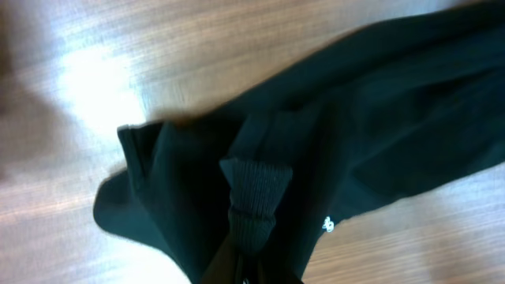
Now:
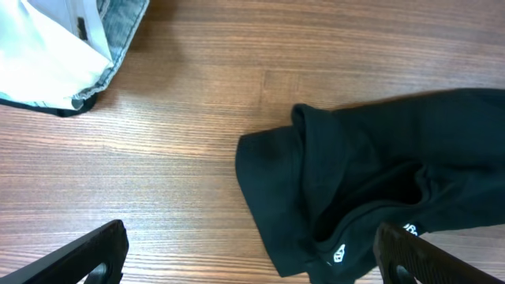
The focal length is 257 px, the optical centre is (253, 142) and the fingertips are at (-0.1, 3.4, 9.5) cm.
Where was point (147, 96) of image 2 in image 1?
[31, 157]
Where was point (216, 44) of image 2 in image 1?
[74, 80]
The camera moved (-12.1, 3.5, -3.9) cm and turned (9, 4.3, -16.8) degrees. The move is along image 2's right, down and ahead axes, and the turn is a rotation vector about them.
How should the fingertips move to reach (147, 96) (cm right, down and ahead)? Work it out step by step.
In image 1: (31, 157)
Lens distortion: small
With the camera's turn undone = (31, 157) rotated by (-9, -4.3, 16.8) degrees = (-6, 127)
Shift in x = -6 - 147 = -153 px
Pixels from centre = -6 - 253 = -259 px
Depth = (focal length * move right - pixels from centre * move ahead) / shift = (257 * (-12.1) - (-259) * (-3.9)) / (-153) = (-3109.7 - 1010.1) / (-153) = -4119.8 / (-153) = 26.9 cm
Right of the camera = (x - centre x) * depth / focal length = (147 - 253) * 26.9 / 257 = -11.1 cm
Down from the camera = (y - centre y) * depth / focal length = (96 - 142) * 26.9 / 257 = -4.8 cm
Offset = (right, down, depth) - fingertips = (-11.1, -4.8, 26.9) - (-0.1, 3.4, 9.5) = (-11.0, -8.2, 17.4) cm
Between the fingers? no
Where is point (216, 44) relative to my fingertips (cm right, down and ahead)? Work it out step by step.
In image 1: (74, 80)
Lens distortion: small
With the camera's turn undone = (74, 80) rotated by (-9, -4.3, 16.8) degrees = (73, 67)
Shift in x = 73 - 216 = -143 px
Pixels from centre = 73 - 253 = -180 px
Depth = (focal length * move right - pixels from centre * move ahead) / shift = (257 * (-12.1) - (-180) * (-3.9)) / (-143) = (-3109.7 - 702) / (-143) = -3811.7 / (-143) = 26.7 cm
Right of the camera = (x - centre x) * depth / focal length = (216 - 253) * 26.7 / 257 = -3.8 cm
Down from the camera = (y - centre y) * depth / focal length = (44 - 142) * 26.7 / 257 = -10.2 cm
Offset = (right, down, depth) - fingertips = (-3.8, -10.2, 26.7) - (-0.1, 3.4, 9.5) = (-3.7, -13.6, 17.2) cm
Between the fingers? no
